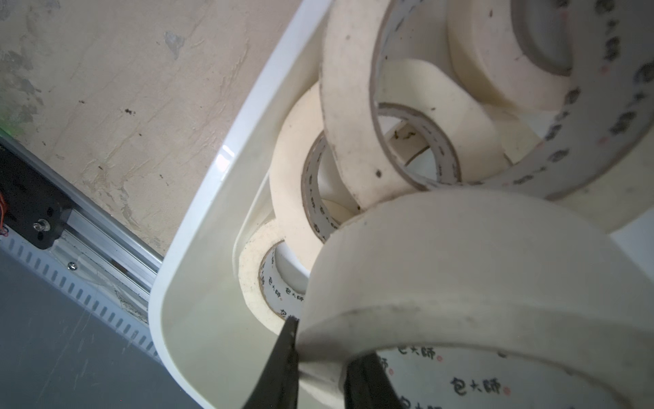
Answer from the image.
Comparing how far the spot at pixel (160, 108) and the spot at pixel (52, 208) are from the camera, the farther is the spot at pixel (52, 208).
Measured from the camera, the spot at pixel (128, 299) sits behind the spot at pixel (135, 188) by 4.1cm.
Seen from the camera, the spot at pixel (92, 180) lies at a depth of 23.2cm.
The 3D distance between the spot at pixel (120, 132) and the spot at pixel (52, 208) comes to 11.4cm.
